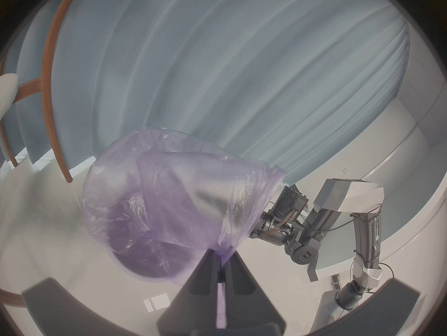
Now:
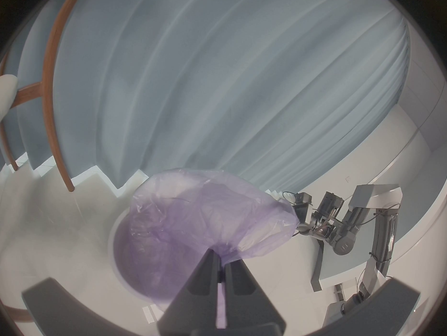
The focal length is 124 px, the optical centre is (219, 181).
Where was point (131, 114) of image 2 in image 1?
[124, 104]
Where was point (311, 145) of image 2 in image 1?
[307, 134]
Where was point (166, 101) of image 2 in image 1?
[157, 90]
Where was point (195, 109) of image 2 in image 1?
[185, 97]
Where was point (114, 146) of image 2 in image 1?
[110, 136]
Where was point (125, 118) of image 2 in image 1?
[119, 108]
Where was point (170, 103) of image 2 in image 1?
[162, 92]
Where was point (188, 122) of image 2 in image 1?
[180, 110]
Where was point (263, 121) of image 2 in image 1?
[254, 108]
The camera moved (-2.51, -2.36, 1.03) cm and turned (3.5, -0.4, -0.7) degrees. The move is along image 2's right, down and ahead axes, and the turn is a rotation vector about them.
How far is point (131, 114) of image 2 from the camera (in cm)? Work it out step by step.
Match in image 1: (124, 104)
Lens distortion: too large to triangulate
Depth by eye: about 25.5 cm
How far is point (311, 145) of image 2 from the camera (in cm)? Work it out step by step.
Match in image 1: (307, 134)
Lens distortion: too large to triangulate
Depth by eye: about 73.6 cm
